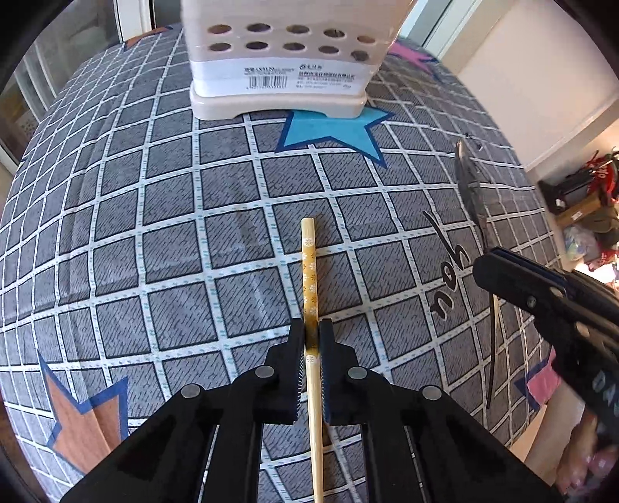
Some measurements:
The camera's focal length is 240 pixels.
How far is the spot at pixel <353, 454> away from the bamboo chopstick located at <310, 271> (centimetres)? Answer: They're about 12 centimeters apart.
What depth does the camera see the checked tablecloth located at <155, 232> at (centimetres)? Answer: About 13 centimeters from the camera.
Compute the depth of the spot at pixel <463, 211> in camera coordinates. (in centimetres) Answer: Somewhere near 19 centimeters.
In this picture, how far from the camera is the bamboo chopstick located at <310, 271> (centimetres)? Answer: It's about 13 centimeters away.
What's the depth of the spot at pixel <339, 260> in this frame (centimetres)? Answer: The camera is 15 centimeters from the spot at pixel <339, 260>.
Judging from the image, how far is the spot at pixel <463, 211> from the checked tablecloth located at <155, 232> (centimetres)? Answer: Somewhere around 25 centimeters.
